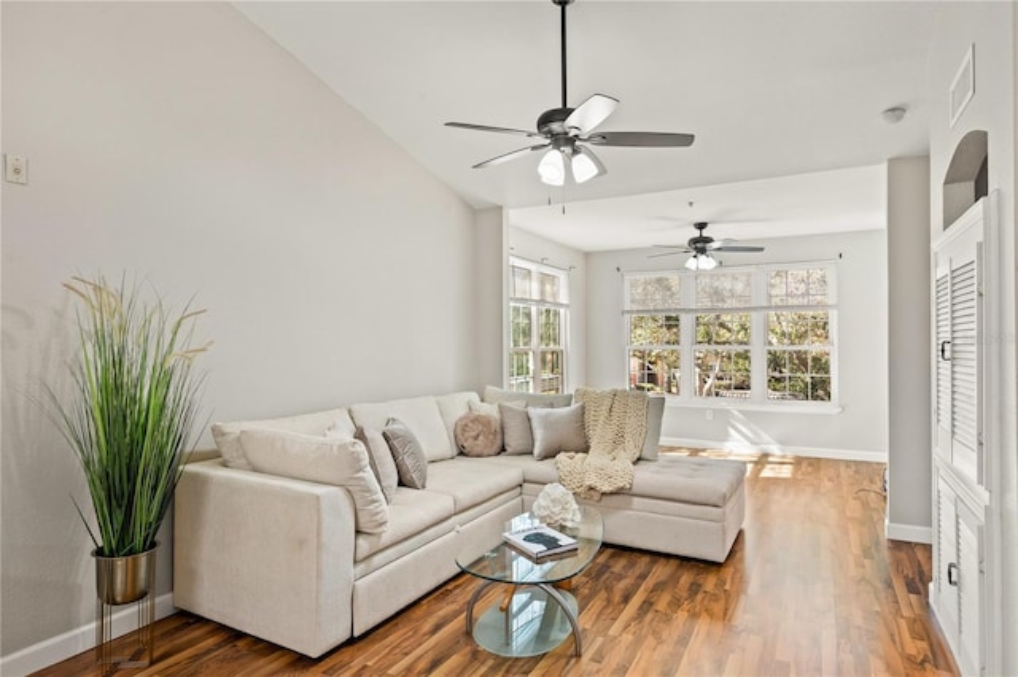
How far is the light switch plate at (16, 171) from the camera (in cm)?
240.4
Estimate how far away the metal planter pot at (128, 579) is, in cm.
239.6
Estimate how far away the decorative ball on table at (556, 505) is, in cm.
286.9
